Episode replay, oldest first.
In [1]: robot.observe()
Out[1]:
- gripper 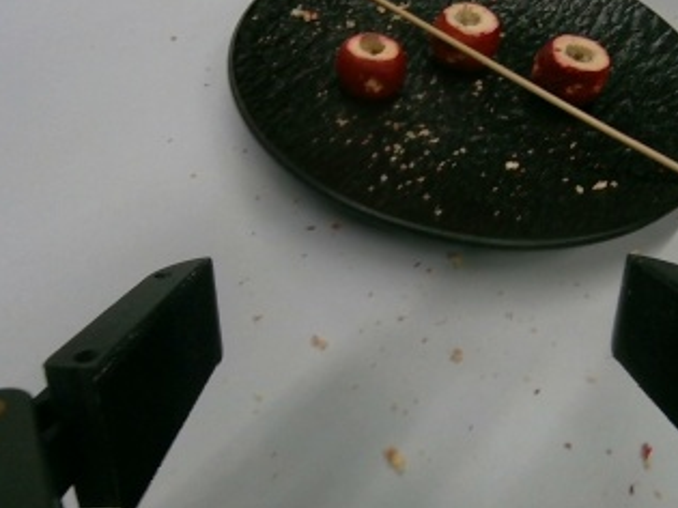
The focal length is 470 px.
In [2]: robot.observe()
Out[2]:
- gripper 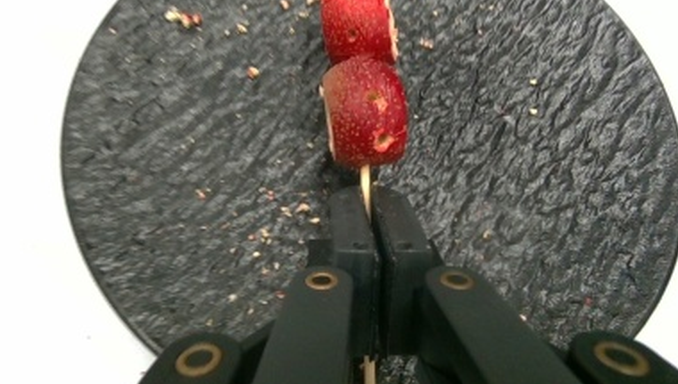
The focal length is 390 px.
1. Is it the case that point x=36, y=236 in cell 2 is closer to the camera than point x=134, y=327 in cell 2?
no
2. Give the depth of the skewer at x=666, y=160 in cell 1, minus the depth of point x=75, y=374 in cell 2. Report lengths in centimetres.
5.0
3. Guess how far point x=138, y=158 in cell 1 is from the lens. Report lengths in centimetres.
19.4
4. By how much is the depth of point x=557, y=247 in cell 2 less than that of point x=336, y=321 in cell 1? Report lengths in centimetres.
2.8
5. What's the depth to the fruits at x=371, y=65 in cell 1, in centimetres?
18.8
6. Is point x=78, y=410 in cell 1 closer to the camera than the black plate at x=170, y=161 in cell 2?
yes
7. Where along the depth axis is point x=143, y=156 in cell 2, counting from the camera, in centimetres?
12.6
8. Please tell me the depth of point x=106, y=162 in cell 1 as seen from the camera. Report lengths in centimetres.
19.3
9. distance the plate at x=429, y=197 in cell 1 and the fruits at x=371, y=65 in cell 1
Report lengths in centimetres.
6.5
